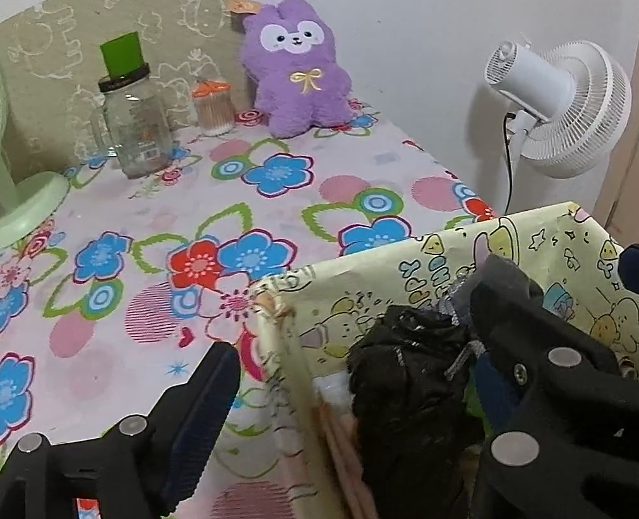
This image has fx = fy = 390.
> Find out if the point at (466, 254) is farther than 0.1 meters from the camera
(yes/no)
Yes
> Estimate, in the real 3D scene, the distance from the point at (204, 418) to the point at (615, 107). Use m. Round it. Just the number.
0.70
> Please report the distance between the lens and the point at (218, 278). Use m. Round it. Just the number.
0.32
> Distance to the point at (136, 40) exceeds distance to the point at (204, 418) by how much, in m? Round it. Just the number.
0.29
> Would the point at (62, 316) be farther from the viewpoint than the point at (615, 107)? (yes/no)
No
